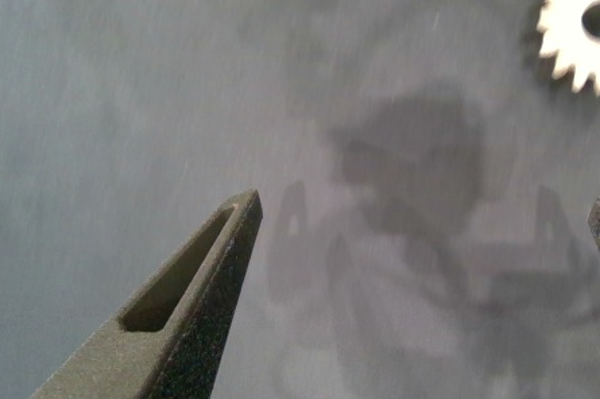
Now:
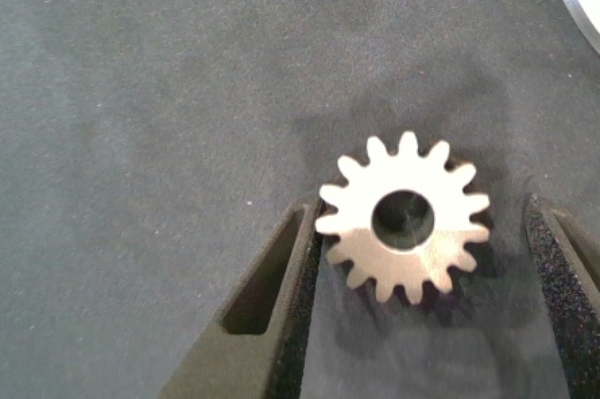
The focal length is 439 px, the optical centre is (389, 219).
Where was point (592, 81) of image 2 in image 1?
out of view
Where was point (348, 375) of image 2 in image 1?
[517, 181]
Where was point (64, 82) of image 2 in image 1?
out of view
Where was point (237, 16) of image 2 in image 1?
out of view
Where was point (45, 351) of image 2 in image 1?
[277, 164]
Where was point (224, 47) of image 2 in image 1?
out of view
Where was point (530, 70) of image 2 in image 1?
out of view
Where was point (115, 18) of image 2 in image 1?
out of view
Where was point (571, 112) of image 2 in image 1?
out of view
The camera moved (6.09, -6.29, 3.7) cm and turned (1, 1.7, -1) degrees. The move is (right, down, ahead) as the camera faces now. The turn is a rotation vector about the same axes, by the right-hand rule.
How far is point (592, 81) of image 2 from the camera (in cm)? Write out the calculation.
Same point in image 1: out of view, so can't triangulate
Depth ≈ 12.5 cm
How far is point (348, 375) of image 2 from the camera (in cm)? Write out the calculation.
Same point in image 1: (517, 181)
Lens distortion: small
Without the rotation = (517, 181) rotated by (-1, -1.7, 1) degrees = (503, 191)
Disparity in y = 191 - 375 = -184 px
Pixels from centre = 191 - 219 = -28 px
Depth = (focal length * move down - pixels from centre * move ahead) / disparity = (439 * (-6.29) - (-28) * 3.7) / (-184) = (-2761.31 - (-103.6)) / (-184) = -2657.71 / (-184) = 14.4 cm
